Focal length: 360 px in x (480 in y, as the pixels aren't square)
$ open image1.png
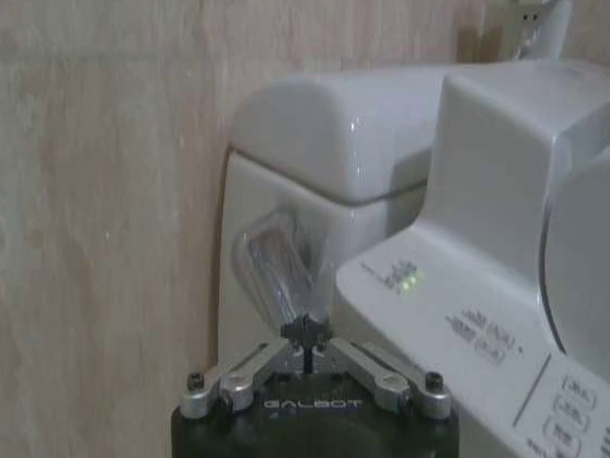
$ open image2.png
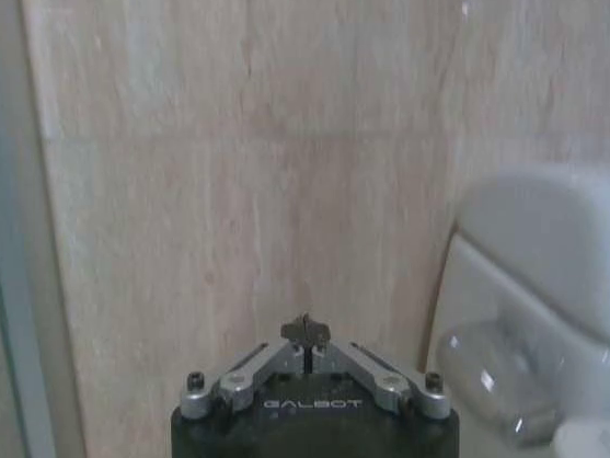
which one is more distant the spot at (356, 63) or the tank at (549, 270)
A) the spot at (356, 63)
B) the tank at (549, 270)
A
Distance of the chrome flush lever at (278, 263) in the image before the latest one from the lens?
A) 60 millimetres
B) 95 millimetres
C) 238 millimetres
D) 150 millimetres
C
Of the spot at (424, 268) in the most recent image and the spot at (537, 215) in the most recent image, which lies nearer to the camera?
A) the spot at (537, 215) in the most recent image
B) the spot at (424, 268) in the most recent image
A
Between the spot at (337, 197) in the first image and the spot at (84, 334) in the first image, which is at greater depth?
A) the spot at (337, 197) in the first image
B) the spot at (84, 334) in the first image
B
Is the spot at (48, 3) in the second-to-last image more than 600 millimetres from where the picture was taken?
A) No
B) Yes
A
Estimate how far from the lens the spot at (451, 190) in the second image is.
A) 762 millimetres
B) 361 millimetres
B
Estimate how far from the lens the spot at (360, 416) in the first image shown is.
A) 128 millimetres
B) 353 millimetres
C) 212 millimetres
A
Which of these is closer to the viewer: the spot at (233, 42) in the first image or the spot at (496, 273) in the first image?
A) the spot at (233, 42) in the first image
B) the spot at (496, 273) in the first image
B
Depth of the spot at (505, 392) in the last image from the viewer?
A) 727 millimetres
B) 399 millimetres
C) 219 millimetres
C
